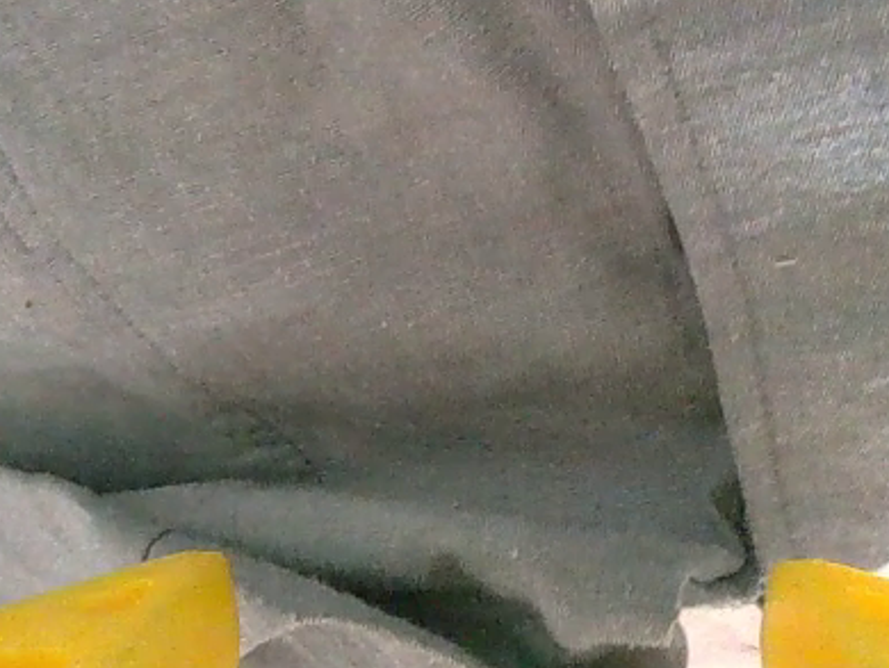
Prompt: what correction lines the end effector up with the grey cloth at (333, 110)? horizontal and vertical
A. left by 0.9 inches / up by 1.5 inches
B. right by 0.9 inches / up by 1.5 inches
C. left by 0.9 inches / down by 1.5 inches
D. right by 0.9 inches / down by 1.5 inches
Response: A

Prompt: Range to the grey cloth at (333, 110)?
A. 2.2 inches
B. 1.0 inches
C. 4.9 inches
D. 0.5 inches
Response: C

